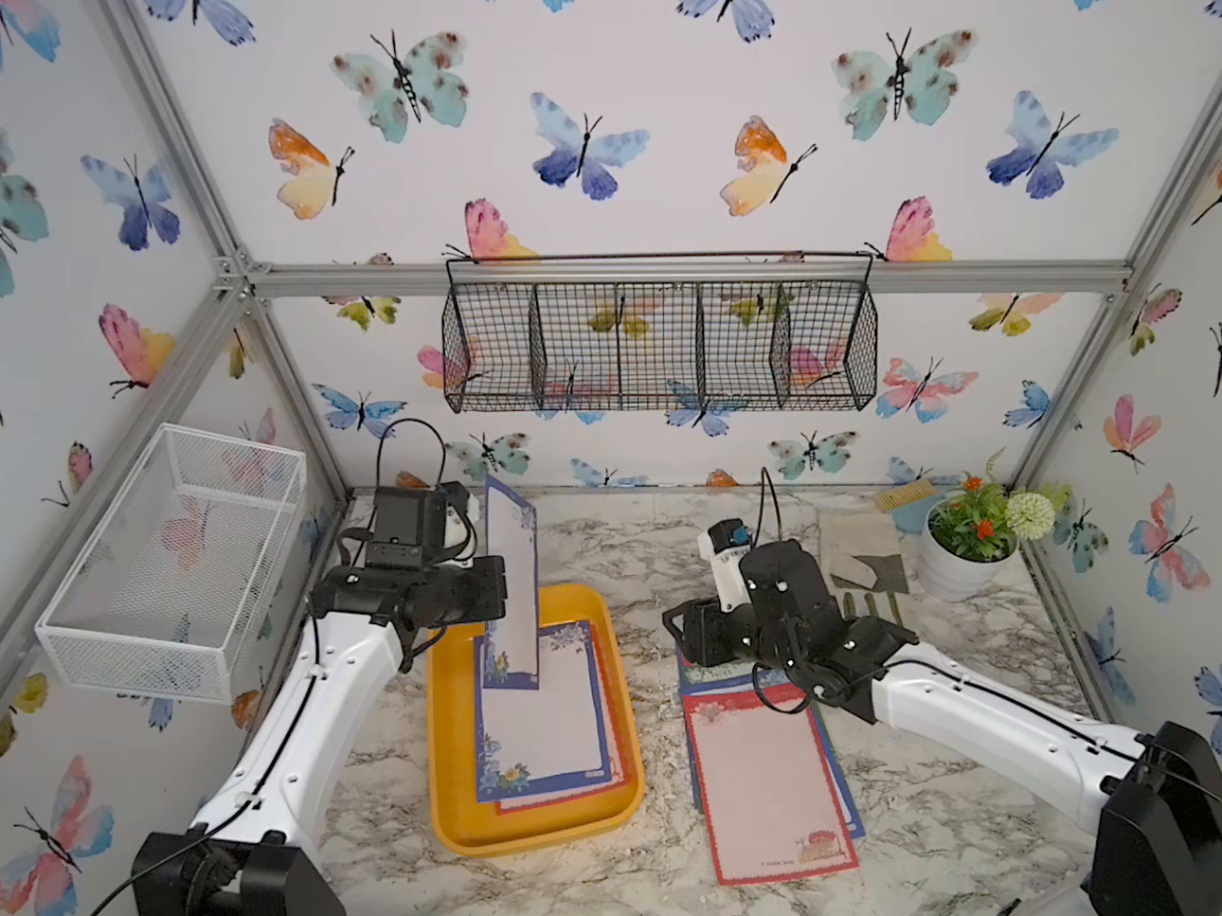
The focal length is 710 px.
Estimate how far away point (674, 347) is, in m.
1.013
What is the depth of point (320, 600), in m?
0.550
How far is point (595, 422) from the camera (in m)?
1.168
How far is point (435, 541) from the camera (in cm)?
64.4
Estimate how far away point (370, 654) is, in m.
0.521
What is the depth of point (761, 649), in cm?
68.9
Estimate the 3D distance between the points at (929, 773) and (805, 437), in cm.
56.5
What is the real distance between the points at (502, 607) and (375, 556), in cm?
14.8
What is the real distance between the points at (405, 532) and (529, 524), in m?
0.348
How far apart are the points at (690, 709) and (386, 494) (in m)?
0.519
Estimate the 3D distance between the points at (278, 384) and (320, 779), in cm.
79.3
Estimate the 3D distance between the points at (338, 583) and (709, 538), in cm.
36.3
